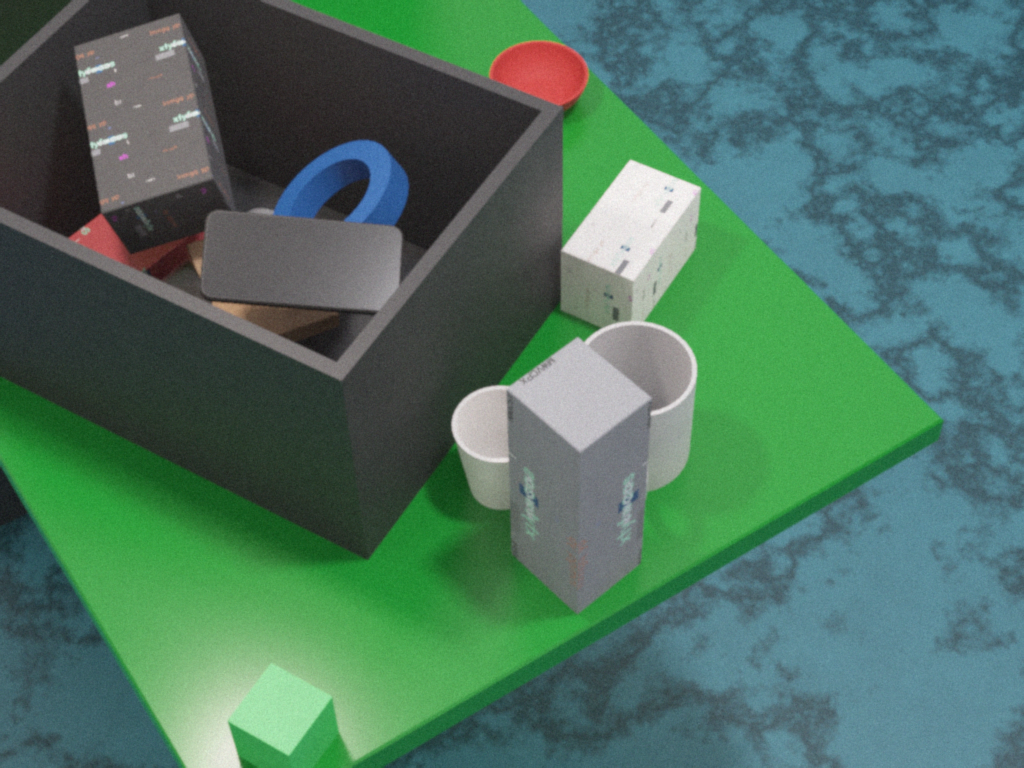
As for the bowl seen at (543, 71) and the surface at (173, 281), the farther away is the bowl seen at (543, 71).
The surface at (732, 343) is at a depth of 1.52 m.
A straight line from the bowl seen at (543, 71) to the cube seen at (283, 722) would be 0.72 m long.
